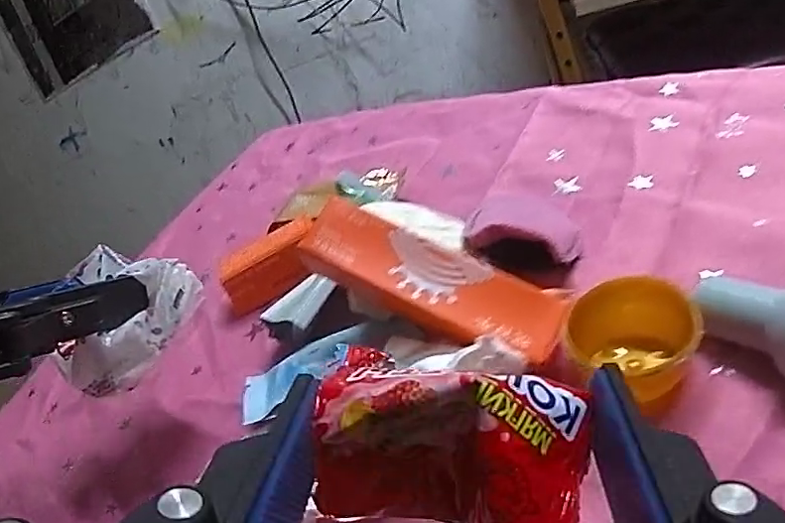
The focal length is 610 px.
If the image were rotated a full 360 degrees, which side would the yellow cup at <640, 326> be on, right or left?
Answer: right
Would turning the camera left reduce the error in centring the yellow cup?
Answer: no
If an ultrasonic sensor beside the lens pinged both, which echo would return first: the yellow cup or the red snack packet at <480, 451>?
Answer: the red snack packet
